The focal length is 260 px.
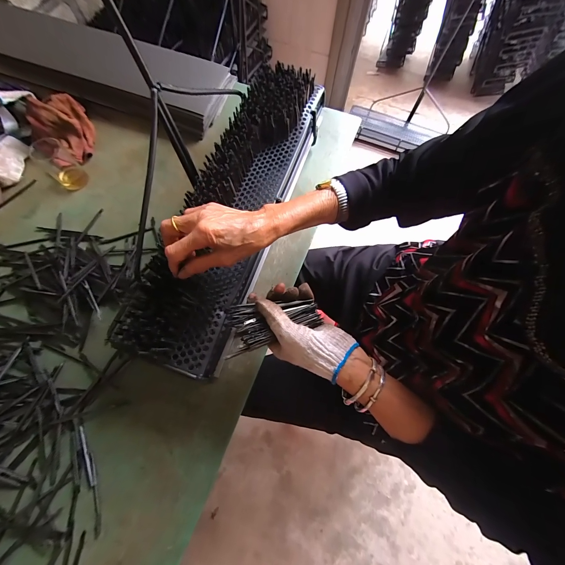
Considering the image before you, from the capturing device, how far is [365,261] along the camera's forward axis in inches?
20.47

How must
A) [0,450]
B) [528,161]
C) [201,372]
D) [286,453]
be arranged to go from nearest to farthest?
[528,161], [201,372], [0,450], [286,453]

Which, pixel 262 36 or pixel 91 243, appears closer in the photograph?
pixel 91 243

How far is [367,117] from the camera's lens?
4.477 ft

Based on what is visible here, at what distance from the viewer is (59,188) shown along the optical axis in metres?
0.55

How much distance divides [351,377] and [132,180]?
0.59 meters

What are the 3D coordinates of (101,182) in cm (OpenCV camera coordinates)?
(-39.6, -22.0, 56.0)

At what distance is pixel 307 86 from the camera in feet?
1.55

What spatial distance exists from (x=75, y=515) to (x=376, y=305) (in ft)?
1.77

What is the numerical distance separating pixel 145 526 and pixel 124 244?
46.0cm

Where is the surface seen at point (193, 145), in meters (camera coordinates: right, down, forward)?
(-0.205, -0.316, 0.588)

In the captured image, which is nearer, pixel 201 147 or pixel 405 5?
pixel 201 147

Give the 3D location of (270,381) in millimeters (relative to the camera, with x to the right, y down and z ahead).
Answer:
(-24, 203, 522)

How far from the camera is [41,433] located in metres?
0.40

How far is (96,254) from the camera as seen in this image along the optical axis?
19.48 inches

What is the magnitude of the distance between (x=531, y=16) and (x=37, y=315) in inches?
84.41

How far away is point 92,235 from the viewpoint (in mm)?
509

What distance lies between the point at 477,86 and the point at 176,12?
1.61 metres

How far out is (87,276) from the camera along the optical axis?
1.537 feet

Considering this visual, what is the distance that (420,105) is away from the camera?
4.658ft

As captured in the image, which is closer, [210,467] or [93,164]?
[210,467]

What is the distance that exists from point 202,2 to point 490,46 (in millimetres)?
1757

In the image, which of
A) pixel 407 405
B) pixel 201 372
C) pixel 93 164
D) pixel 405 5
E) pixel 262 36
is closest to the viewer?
pixel 407 405
